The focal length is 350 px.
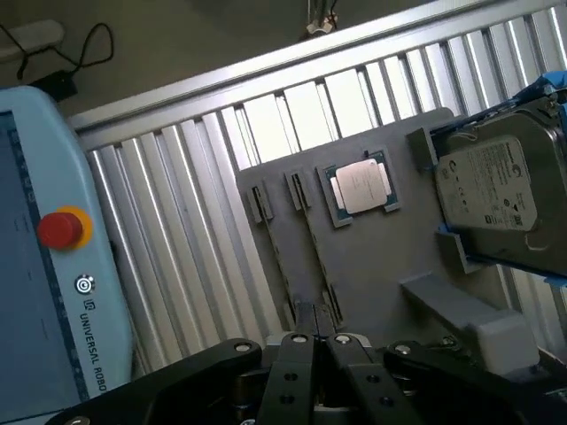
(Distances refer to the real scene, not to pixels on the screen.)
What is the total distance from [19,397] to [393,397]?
364 mm

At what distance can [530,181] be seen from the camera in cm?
19.7

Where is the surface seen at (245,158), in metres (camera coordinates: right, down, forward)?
(-0.035, -0.055, 0.330)

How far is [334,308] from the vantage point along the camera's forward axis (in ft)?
1.013

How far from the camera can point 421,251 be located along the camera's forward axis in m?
0.322

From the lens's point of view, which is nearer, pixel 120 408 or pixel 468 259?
pixel 120 408

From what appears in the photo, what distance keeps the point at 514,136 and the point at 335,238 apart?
16.5cm

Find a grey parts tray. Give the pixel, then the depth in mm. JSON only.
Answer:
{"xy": [372, 266], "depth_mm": 324}

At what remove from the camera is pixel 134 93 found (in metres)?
1.189

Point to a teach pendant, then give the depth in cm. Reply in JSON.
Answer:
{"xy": [53, 293], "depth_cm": 29.9}

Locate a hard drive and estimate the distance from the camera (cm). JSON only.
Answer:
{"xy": [496, 189], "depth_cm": 22.9}

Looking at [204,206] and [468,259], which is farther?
[204,206]

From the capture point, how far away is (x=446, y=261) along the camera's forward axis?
31.7 cm

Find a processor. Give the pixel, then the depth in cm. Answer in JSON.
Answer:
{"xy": [362, 188], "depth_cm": 30.7}

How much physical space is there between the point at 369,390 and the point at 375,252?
0.253 metres

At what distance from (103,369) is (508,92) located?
1.460 feet

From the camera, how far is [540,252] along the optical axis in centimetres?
20.7

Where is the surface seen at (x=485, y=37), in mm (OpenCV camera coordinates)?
(193, -171, 329)

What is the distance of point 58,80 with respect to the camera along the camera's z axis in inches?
46.31

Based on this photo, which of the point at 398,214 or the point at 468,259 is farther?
the point at 398,214

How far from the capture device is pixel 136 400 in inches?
3.06
